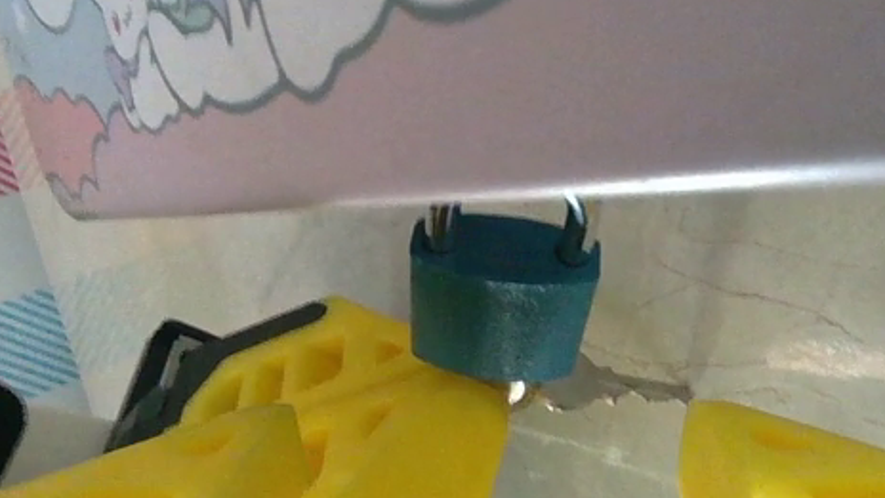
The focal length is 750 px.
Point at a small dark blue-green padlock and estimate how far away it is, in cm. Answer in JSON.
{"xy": [504, 283], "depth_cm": 9.7}
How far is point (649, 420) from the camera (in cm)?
14.5
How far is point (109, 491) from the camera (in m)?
0.070
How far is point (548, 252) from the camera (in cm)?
10.1
